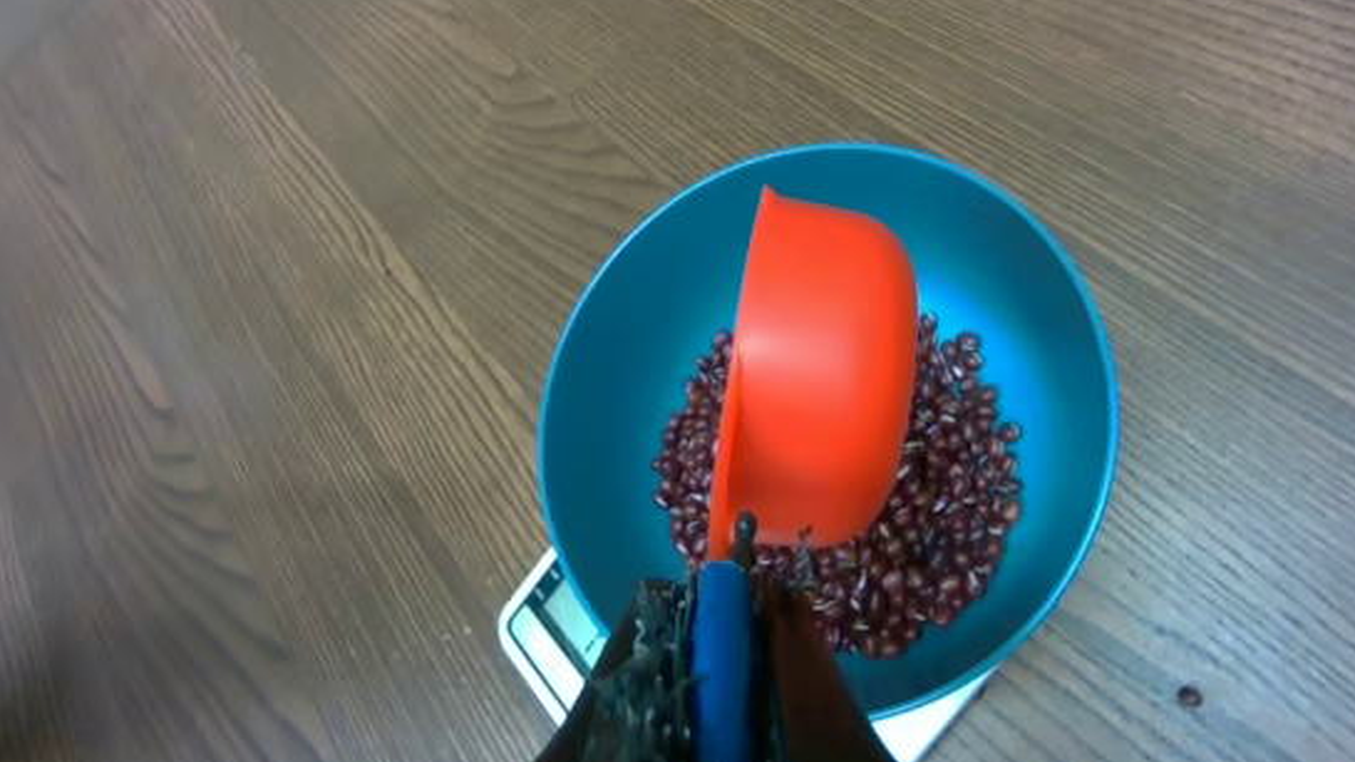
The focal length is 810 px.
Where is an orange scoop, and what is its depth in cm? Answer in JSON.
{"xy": [825, 336], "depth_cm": 12.0}
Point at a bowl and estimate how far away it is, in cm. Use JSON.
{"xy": [1001, 281], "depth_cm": 25.5}
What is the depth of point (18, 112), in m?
0.66
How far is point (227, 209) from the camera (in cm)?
51.6
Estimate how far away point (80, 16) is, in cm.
68.3
